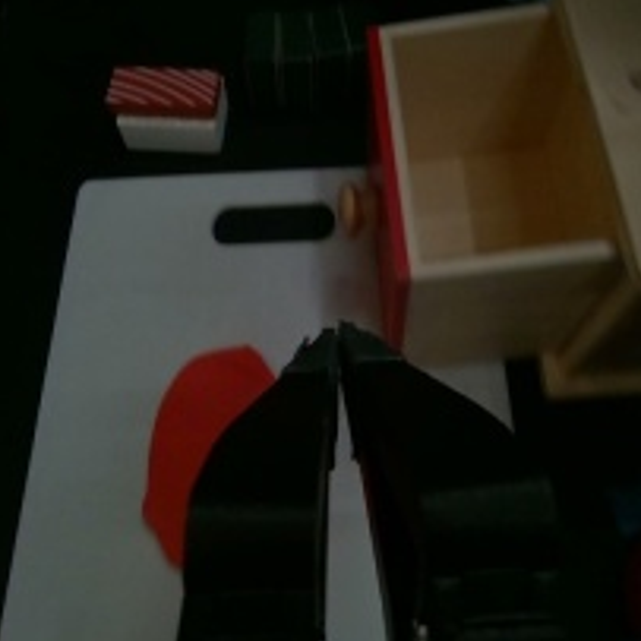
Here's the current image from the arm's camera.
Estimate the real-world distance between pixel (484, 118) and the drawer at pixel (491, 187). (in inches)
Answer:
~1.4 in.
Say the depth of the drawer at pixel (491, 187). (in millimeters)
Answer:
~329 mm.
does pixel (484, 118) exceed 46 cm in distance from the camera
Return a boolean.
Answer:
False
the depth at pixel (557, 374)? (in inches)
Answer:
~11.6 in.
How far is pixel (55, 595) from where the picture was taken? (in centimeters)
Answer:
~26.1 cm.
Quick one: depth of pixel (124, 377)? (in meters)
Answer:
~0.300 m.
